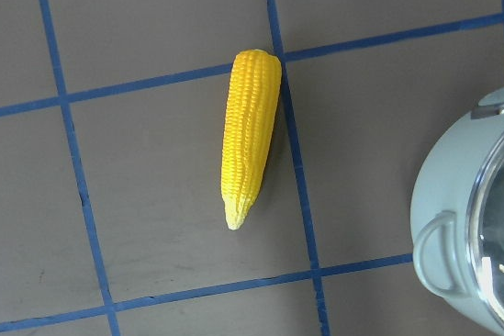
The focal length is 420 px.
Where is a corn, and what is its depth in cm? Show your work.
Location: (256, 73)
Edge pixels: (234, 229), (259, 50)
Size in pixels = sqrt((259 - 234)^2 + (229 - 50)^2) = 181 px
Actual size: about 18.1 cm
Depth = focal length * actual size / size in pixels = 420 * 18.1 / 181 = 42.0 cm
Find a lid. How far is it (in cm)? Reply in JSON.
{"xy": [498, 234], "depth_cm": 41.3}
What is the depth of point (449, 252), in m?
0.349
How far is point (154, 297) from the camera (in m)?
0.486
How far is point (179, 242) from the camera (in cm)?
47.8
